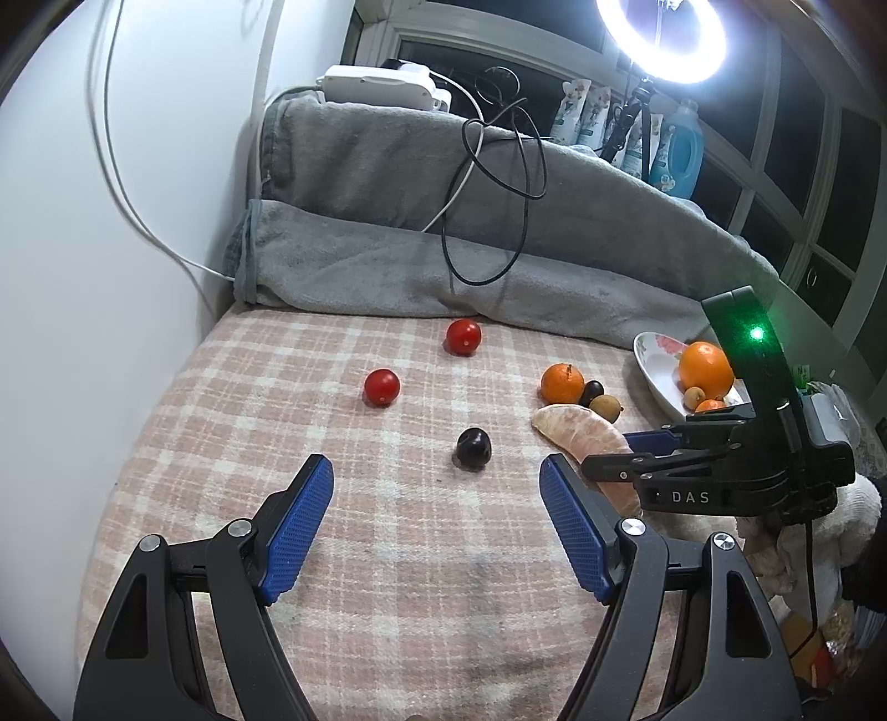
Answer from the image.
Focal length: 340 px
Input: Which half of the frame is the worse place to drop a tool that must not touch the pomelo segment, right or left?
Output: right
Input: Scanning the photo from its right edge to its left, does the centre come before or after the pomelo segment?
Output: after
